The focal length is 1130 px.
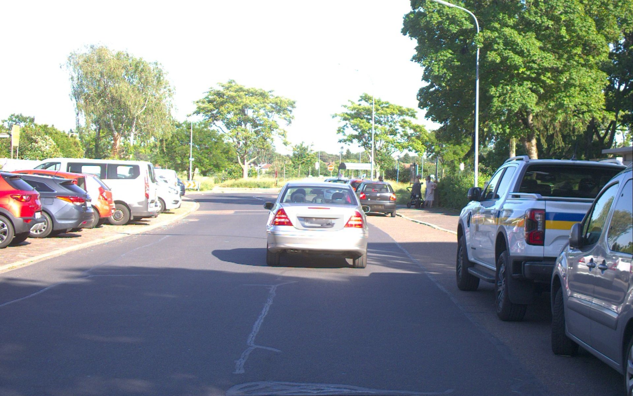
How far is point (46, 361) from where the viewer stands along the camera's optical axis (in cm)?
930

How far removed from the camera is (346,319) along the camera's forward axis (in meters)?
12.5

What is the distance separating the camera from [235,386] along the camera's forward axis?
8462mm

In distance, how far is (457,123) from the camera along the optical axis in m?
58.6

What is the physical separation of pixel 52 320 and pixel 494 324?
4777 millimetres

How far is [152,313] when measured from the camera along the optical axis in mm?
12599

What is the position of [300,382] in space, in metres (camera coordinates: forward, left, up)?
(8.61, 0.11, -1.43)

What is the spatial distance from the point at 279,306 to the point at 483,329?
270 centimetres

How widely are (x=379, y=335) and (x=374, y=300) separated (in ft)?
10.2

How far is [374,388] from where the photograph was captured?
856cm

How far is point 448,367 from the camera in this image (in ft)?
31.4

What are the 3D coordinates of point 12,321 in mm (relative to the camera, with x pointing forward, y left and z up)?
(11876, 3177, -1328)

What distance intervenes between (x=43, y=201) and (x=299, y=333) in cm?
1239

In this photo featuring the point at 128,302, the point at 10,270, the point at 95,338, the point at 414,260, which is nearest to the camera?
the point at 95,338

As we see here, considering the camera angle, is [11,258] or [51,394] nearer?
[51,394]

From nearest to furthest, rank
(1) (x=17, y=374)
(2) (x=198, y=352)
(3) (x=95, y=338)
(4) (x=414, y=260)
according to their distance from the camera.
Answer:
1. (1) (x=17, y=374)
2. (2) (x=198, y=352)
3. (3) (x=95, y=338)
4. (4) (x=414, y=260)

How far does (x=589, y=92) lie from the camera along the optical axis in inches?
1831

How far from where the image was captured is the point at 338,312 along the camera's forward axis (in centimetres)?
1314

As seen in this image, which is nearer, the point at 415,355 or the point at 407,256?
the point at 415,355

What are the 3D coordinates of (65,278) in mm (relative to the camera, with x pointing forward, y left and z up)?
(16640, 3671, -1240)

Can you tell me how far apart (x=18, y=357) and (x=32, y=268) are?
9.40 meters

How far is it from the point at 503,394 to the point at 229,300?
5.95 metres

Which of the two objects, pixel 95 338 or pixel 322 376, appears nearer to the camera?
pixel 322 376
